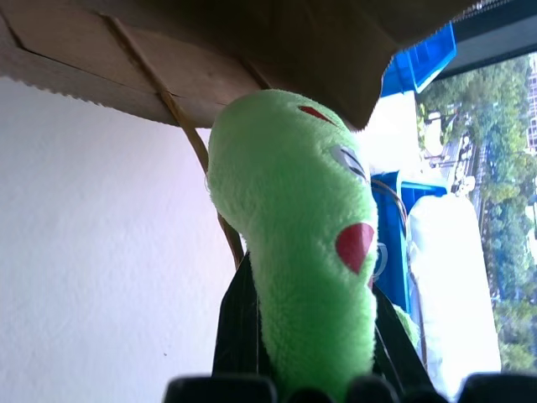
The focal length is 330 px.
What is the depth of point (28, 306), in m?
0.147
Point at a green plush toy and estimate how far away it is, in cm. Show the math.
Location: (288, 175)
Opposite edges: (251, 263), (377, 219)
Span in pixels = sqrt((377 - 251)^2 + (263 - 219)^2) = 133 px
Actual span: about 2.5 cm
Depth = focal length * actual span / span in pixels = 330 * 2.5 / 133 = 6.2 cm
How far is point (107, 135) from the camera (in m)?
0.182
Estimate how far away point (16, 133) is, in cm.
14.8
